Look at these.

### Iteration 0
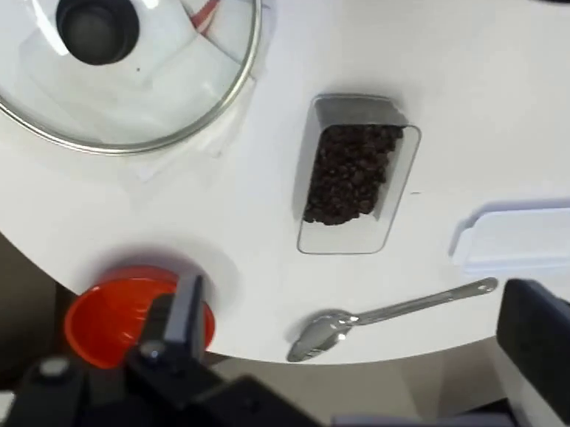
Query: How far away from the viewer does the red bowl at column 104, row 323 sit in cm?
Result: 61.9 centimetres, roughly.
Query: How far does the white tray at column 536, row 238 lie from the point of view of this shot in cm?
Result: That's 68.1 centimetres.
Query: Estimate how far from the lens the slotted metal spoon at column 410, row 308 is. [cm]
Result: Maybe 73.9 centimetres.
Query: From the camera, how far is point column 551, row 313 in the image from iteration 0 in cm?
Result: I'd estimate 14.2 centimetres.

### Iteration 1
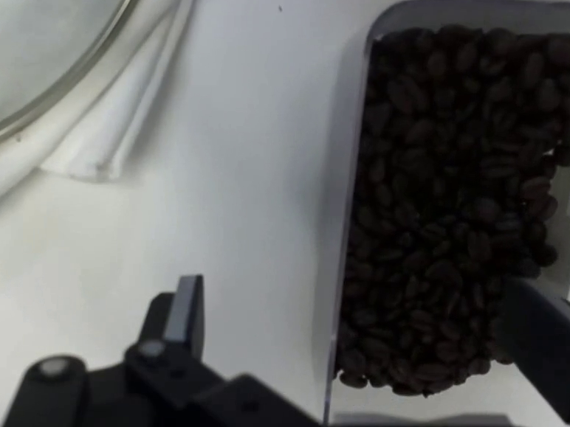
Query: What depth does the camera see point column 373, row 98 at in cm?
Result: Looks like 18.6 centimetres.
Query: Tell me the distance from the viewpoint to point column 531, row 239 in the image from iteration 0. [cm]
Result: About 68.2 centimetres.
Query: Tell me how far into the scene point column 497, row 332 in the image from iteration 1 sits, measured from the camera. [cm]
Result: 16.7 centimetres from the camera.
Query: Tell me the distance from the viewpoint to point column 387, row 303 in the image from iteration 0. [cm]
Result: Depth: 72.8 centimetres.
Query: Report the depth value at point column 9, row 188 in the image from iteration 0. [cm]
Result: 51.6 centimetres from the camera.
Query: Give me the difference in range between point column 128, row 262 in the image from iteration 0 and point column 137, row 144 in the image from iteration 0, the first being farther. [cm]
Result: 11.3 centimetres behind.
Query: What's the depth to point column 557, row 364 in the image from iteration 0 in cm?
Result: Somewhere near 13.7 centimetres.
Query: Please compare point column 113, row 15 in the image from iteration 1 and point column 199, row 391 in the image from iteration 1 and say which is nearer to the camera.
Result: Should be point column 199, row 391 in the image from iteration 1.
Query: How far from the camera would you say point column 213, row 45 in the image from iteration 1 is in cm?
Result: I'd say 20.5 centimetres.
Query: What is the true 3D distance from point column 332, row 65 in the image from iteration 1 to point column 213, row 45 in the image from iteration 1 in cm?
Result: Estimated: 4.6 centimetres.
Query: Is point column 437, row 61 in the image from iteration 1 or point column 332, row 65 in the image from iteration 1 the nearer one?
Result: Point column 437, row 61 in the image from iteration 1 is closer.
